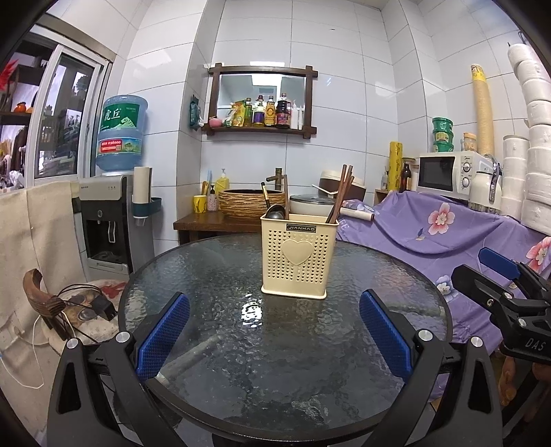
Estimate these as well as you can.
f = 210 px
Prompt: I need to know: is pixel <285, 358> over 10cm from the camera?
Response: Yes

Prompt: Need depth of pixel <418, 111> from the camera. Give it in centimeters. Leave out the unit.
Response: 104.8

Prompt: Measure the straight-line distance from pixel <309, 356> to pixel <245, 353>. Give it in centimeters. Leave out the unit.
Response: 9.0

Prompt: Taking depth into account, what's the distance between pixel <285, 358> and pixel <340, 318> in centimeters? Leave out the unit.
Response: 13.7

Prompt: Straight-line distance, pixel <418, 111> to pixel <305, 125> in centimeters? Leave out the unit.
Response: 85.2

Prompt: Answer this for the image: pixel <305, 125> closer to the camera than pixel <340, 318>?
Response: No

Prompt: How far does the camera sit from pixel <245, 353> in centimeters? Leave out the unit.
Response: 25.9

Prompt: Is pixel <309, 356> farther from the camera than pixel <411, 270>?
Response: No

